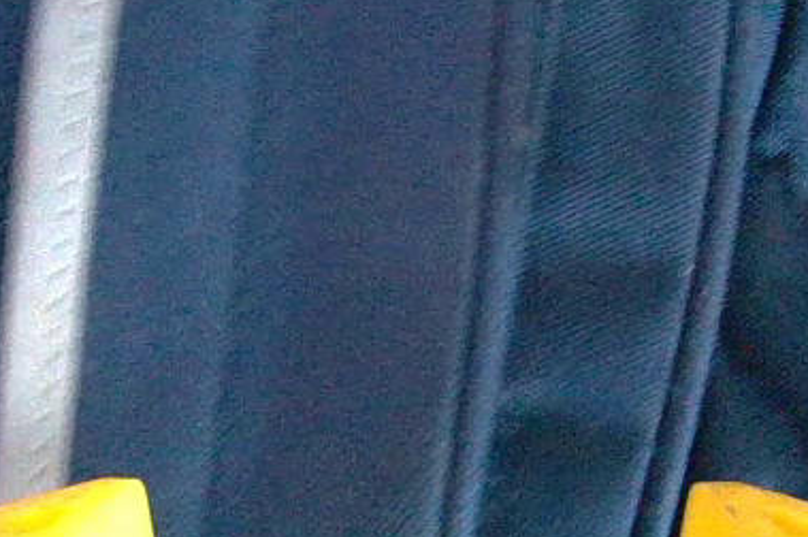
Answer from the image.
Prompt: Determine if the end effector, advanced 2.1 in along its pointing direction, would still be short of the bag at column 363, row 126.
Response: no

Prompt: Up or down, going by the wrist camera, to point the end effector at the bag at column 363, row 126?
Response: Up, toward the bag at column 363, row 126.

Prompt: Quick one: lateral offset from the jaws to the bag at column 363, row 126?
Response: Something like 0.3 in left.

